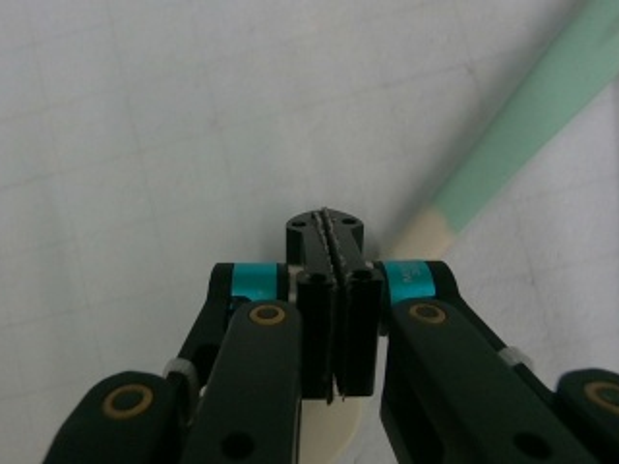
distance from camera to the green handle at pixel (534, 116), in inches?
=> 4.5 inches
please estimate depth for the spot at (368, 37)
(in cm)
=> 11.6 centimeters
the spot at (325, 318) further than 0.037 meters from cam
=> Yes
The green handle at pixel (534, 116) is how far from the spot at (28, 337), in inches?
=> 6.0 inches
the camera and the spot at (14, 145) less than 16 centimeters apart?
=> Yes
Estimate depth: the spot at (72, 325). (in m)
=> 0.113 meters
